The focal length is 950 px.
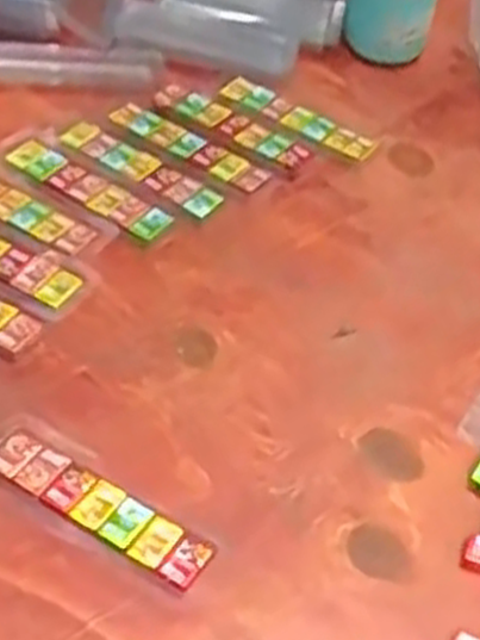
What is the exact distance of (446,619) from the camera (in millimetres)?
426

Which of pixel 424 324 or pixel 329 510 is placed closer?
pixel 329 510

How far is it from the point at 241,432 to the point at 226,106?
274mm

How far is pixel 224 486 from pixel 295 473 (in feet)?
0.124

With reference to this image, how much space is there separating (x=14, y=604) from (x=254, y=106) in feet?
1.284

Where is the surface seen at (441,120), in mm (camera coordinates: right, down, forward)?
(147, -144, 712)

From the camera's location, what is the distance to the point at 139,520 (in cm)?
44.7

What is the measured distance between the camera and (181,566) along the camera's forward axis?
43.0 cm

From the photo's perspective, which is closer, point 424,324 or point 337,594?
point 337,594

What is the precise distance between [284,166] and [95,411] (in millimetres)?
230

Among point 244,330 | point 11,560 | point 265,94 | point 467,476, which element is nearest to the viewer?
point 11,560

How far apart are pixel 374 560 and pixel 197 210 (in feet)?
0.849

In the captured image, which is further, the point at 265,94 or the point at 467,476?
the point at 265,94

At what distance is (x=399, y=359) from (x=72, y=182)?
9.19 inches

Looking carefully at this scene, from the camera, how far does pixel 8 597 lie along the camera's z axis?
0.422 meters

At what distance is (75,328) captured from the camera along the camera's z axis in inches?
21.09

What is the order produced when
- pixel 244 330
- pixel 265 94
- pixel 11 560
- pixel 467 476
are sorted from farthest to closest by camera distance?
pixel 265 94, pixel 244 330, pixel 467 476, pixel 11 560

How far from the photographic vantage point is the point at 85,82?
0.711m

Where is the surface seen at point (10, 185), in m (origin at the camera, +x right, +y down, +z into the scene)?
(-0.143, -0.082, 0.608)

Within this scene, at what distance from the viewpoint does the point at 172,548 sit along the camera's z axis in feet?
1.432

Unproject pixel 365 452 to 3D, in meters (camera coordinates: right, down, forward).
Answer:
(0.065, 0.069, 0.492)

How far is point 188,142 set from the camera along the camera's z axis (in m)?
0.653

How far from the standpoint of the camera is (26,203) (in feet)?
1.950
